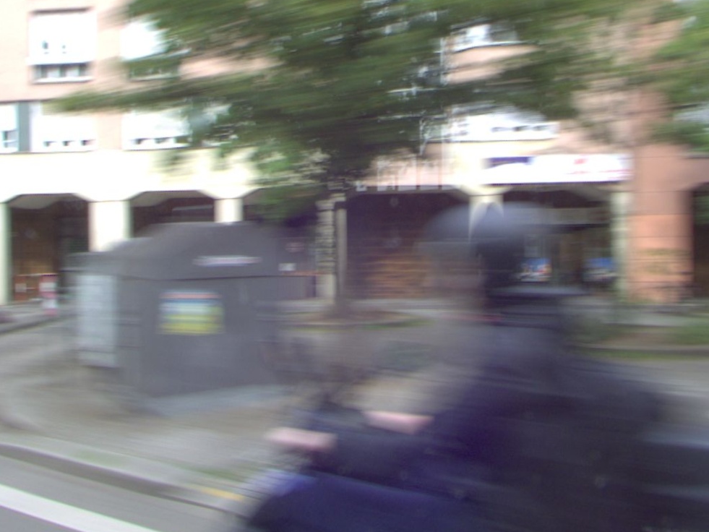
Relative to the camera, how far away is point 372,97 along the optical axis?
275 inches

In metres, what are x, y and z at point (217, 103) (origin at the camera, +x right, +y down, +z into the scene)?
(-1.39, -1.58, 7.11)

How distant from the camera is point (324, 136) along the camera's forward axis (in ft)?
24.6

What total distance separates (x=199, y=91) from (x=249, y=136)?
738 millimetres

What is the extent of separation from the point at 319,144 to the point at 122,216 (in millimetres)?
14960

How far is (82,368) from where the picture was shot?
9435 mm

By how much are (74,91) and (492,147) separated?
622 inches

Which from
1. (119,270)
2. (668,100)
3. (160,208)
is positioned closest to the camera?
(119,270)

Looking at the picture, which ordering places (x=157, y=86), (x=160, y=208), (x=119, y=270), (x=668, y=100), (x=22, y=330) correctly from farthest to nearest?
(x=160, y=208)
(x=22, y=330)
(x=668, y=100)
(x=119, y=270)
(x=157, y=86)

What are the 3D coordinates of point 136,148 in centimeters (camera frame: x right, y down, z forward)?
(-686, -355, 2204)

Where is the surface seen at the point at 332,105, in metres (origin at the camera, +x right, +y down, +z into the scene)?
(-0.22, -1.53, 7.00)

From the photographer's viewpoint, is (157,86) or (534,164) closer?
(157,86)

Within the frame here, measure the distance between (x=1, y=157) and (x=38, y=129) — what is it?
144cm

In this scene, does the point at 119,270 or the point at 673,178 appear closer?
the point at 119,270

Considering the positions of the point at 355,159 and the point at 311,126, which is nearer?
the point at 311,126

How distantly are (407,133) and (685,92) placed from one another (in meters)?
5.49

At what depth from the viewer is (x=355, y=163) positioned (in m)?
7.27

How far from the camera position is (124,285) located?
23.0 feet

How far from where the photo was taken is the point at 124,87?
682cm

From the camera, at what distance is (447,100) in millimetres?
7986

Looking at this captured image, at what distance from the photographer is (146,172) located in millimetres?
21808

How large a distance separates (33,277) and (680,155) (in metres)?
21.3

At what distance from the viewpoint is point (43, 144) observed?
2233 centimetres
